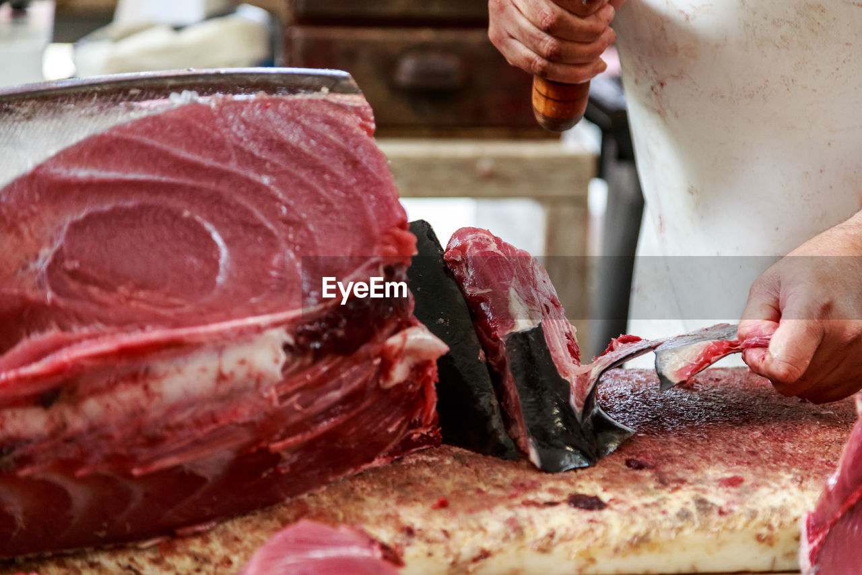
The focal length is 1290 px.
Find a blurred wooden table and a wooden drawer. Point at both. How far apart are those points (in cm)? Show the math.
Blurred wooden table: pixel (512, 180), depth ~ 203.1 cm
Wooden drawer: pixel (422, 77), depth ~ 199.3 cm
Gap across the image ~ 21.0 cm
Depth gap = 203.1 - 199.3 = 3.8 cm
Straight-line distance = sqrt(gap across the image**2 + depth gap**2) = sqrt(21.0**2 + 3.8**2) = 21.3 cm
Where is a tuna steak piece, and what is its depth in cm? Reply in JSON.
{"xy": [553, 352], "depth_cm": 95.9}
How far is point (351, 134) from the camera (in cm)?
89.7
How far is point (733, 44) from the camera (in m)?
1.184
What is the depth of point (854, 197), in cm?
117.7
